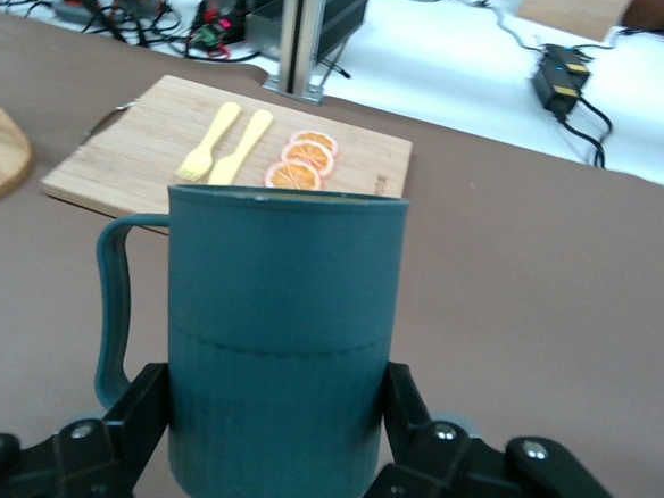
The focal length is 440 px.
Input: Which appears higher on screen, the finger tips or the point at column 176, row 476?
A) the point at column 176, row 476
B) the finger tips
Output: B)
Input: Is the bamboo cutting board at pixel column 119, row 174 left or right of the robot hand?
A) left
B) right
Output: A)
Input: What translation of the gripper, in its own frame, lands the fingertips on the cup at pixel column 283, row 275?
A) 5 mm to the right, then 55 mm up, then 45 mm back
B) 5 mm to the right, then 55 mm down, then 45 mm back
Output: A)
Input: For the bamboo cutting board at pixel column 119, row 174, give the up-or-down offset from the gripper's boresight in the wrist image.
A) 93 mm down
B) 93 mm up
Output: B)
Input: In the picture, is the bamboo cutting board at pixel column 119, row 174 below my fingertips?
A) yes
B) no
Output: B)
